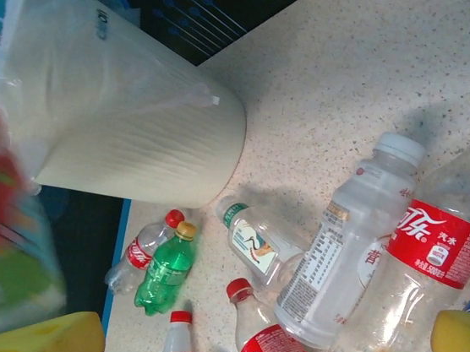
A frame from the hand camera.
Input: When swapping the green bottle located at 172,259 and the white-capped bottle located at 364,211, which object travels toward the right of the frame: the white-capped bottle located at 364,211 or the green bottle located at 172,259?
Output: the green bottle
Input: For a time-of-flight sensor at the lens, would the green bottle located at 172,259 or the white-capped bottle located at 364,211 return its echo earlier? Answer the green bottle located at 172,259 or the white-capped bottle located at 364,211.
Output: the white-capped bottle
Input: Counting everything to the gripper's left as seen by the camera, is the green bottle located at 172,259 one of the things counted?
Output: yes
